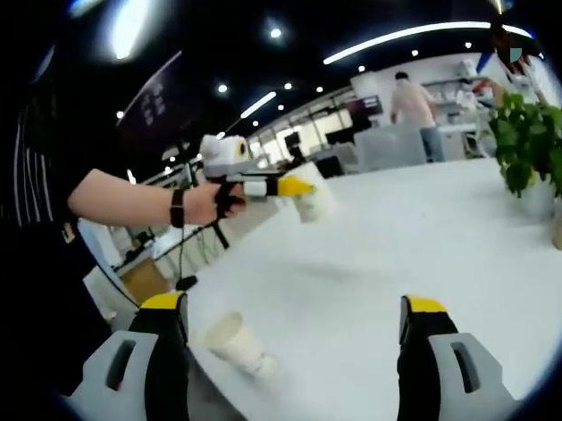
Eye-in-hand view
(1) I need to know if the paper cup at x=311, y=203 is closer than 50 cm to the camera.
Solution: Yes.
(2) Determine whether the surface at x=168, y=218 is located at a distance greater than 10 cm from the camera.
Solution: Yes.
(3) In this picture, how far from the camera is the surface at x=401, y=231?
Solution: ~41.5 cm.
